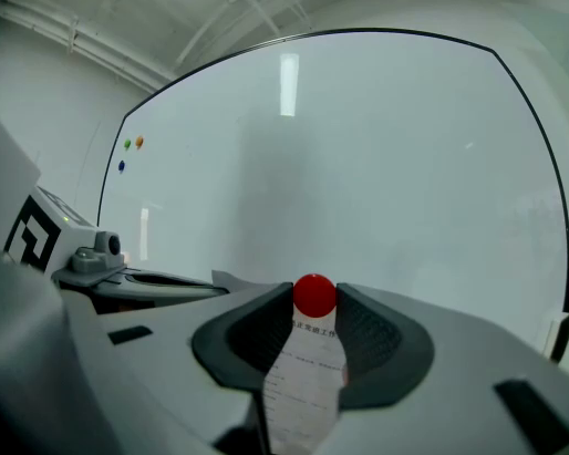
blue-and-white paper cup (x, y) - Not in view
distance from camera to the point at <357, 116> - 17.6 centimeters
